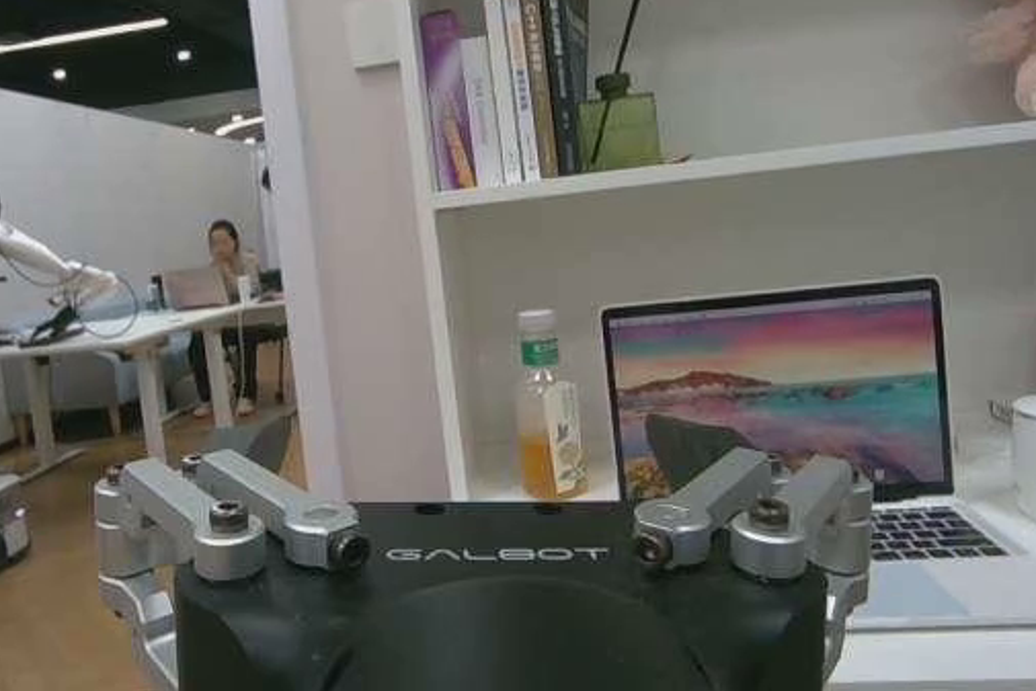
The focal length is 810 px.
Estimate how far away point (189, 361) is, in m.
5.224
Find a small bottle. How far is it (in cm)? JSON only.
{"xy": [552, 456], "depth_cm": 86.3}
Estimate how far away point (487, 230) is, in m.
1.101
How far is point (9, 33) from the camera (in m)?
6.891
